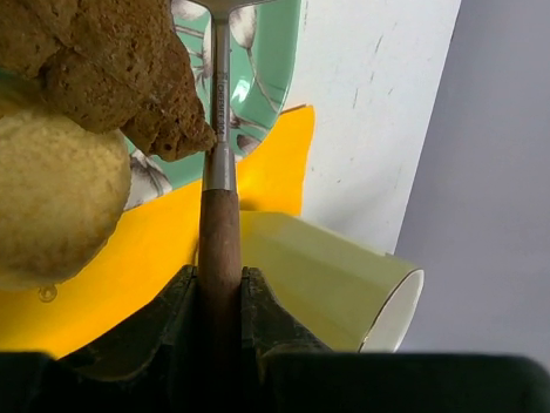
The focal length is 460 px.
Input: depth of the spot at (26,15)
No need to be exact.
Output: Approx. 9cm.
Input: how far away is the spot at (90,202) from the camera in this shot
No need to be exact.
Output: Approx. 14cm.
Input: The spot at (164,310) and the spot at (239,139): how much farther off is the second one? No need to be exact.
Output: Approx. 14cm.
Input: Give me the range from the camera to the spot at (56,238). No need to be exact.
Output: Approx. 13cm.
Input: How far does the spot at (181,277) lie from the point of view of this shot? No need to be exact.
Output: Approx. 13cm.
